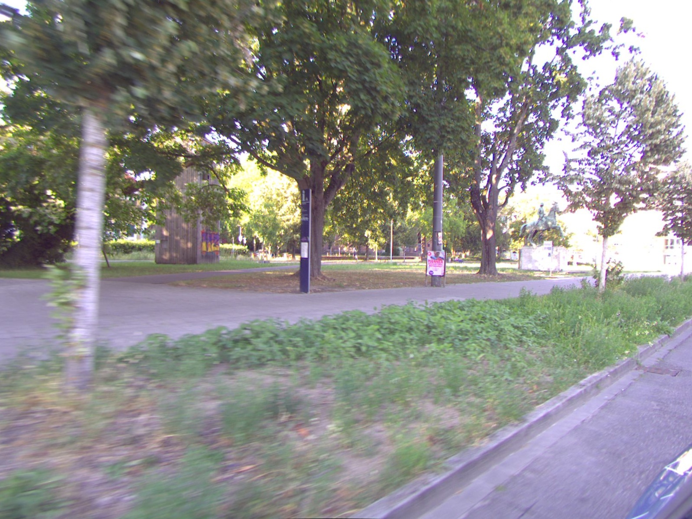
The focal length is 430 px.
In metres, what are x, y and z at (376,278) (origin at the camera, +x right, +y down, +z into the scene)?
(1.25, 0.77, 17.85)

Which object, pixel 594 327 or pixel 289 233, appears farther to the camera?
pixel 289 233

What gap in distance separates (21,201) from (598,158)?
21.7m

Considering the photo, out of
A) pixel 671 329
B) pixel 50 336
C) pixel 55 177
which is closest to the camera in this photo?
pixel 50 336

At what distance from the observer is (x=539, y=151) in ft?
78.7

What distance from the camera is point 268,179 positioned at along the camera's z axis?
1776 inches

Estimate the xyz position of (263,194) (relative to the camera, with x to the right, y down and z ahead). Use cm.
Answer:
(-876, -656, 4480)

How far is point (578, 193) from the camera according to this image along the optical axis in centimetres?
1398

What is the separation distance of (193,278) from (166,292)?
441 cm

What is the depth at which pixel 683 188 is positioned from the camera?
22592mm

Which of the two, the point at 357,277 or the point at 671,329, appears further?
the point at 357,277

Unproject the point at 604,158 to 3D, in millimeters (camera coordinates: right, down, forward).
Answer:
(7459, -2806, 12604)

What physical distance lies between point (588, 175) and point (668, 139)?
89.3 inches

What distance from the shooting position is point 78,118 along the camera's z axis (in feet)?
11.8

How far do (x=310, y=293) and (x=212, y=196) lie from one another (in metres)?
15.6

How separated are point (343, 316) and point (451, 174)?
1501 cm

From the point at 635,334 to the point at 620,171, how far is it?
7747 mm

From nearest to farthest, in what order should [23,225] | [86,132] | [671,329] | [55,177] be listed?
1. [86,132]
2. [671,329]
3. [55,177]
4. [23,225]

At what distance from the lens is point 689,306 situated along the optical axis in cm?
1111

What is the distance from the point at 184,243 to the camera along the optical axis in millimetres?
27743

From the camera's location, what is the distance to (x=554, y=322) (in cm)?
773

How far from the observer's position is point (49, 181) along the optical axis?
37.5ft
